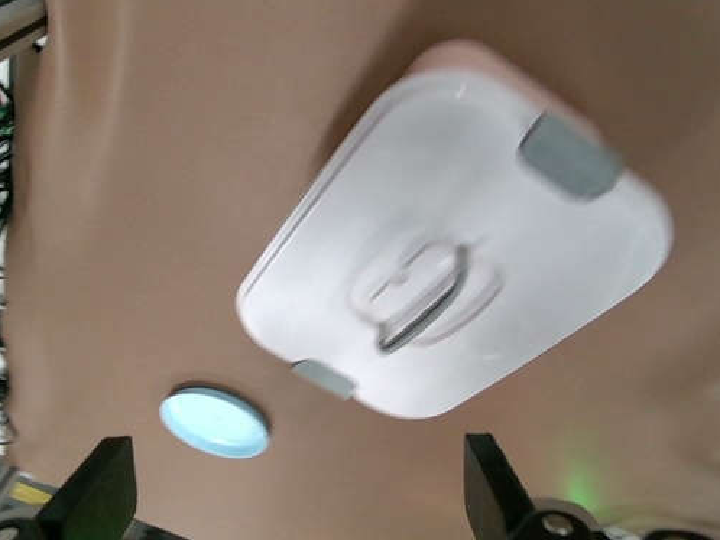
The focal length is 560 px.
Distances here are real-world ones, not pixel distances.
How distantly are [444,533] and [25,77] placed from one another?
98.2 cm

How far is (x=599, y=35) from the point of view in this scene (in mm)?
444

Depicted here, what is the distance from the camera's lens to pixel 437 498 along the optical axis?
0.973m

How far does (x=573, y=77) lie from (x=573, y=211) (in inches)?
6.34

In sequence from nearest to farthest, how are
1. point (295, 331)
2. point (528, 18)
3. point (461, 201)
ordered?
point (461, 201), point (528, 18), point (295, 331)

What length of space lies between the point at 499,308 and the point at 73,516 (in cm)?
37.3

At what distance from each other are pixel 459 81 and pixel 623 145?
0.805ft

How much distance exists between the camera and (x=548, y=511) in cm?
11.3

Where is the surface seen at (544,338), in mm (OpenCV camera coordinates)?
(148, 55, 461)

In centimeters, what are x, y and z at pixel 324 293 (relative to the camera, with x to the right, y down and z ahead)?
(-3.0, 1.9, 46.8)

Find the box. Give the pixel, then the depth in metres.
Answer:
[493,227], 0.395 metres

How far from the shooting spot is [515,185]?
1.212 feet

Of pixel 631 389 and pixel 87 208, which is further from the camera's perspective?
pixel 631 389

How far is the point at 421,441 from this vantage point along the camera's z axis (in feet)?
2.843

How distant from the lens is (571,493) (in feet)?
2.907

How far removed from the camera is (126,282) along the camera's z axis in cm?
74.5

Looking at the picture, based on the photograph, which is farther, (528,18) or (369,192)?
(528,18)

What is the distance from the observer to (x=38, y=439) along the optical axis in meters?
1.131
